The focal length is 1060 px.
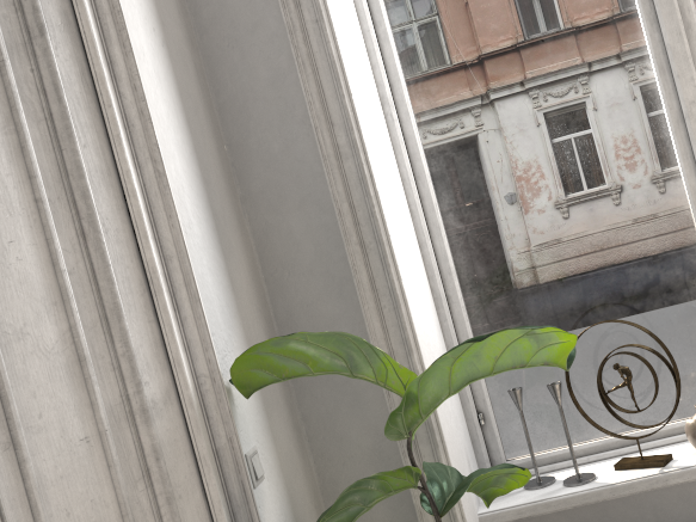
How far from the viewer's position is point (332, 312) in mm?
2799

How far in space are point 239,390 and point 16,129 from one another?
708 mm

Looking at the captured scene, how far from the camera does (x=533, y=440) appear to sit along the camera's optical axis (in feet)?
10.6

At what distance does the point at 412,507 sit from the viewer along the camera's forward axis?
9.19 ft

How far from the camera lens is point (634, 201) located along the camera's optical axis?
3115 mm

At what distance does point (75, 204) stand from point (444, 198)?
4.70 feet

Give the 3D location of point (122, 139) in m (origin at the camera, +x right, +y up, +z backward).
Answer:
(-0.45, 0.24, -2.13)

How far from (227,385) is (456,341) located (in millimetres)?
1019

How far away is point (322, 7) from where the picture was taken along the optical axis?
8.97 ft

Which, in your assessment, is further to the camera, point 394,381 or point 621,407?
point 621,407

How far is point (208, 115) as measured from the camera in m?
2.75

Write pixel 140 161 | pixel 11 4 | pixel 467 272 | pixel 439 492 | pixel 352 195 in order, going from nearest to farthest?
pixel 11 4 → pixel 140 161 → pixel 439 492 → pixel 352 195 → pixel 467 272

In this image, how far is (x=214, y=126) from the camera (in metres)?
2.77

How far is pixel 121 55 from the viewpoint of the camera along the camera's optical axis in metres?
2.19

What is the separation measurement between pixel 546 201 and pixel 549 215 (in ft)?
0.15

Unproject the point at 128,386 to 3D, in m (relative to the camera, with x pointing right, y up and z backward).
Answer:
(-0.42, -0.24, -2.06)

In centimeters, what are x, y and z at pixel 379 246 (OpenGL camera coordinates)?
(8, 4, -275)

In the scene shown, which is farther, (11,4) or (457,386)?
(457,386)

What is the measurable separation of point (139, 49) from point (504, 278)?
53.5 inches

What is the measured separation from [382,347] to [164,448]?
0.82 metres

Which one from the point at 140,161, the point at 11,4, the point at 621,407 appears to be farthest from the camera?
the point at 621,407

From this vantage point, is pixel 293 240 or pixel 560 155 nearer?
pixel 293 240

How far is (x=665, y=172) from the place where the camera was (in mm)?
3092
